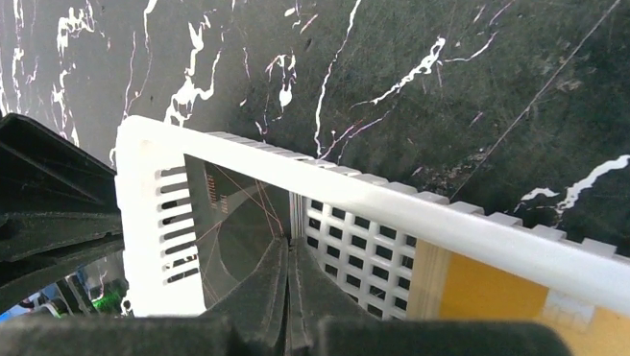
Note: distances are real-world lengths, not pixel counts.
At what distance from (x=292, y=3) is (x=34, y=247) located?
12.7 centimetres

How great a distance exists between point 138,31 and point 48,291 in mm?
320

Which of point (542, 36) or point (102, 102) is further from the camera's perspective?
point (102, 102)

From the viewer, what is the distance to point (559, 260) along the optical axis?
82 mm

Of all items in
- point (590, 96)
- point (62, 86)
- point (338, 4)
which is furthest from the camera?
point (62, 86)

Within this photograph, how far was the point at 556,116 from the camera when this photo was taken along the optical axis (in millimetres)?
99

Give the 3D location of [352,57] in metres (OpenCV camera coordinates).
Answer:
(0.012, -0.037, 0.131)

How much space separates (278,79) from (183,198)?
6.6cm

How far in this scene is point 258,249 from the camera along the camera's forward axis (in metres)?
0.16

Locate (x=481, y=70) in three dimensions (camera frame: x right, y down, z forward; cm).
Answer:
(4.2, -2.7, 10.8)

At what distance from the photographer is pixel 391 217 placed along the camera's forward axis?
100mm

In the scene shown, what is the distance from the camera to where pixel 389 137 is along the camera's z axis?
0.422 feet

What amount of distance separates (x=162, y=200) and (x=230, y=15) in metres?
0.08

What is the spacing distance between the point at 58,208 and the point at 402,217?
0.445 feet

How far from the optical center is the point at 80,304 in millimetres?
382

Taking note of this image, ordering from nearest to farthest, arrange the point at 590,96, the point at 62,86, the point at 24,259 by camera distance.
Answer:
the point at 590,96 < the point at 24,259 < the point at 62,86

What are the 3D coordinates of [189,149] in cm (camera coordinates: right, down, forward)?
(-4.1, -0.9, 13.4)

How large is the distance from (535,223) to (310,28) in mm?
90

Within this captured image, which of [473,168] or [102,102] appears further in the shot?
[102,102]

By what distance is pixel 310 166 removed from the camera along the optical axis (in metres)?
0.11

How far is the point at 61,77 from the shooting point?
0.29m

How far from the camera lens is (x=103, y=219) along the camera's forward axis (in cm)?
16.8

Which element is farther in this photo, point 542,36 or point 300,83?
point 300,83
